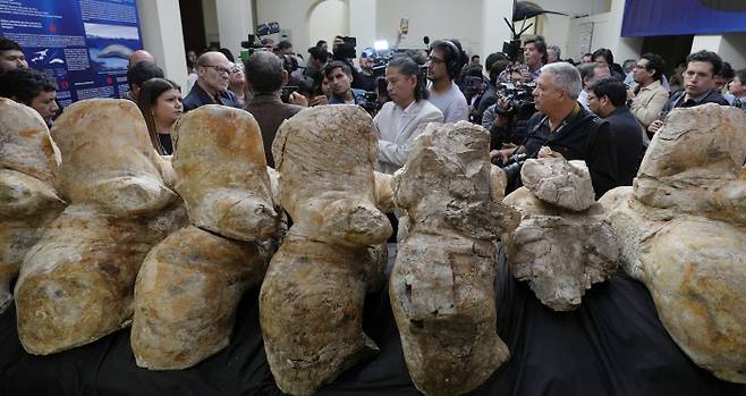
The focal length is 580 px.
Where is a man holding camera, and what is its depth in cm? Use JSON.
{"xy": [567, 128], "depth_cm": 263.1}
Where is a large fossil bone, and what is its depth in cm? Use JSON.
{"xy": [206, 246], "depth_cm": 174.3}
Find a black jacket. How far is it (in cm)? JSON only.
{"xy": [578, 144], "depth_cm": 261.6}
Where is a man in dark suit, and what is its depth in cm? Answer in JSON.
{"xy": [269, 97], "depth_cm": 288.8}
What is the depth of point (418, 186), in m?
1.607
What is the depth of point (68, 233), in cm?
183.6
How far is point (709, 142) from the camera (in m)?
1.733
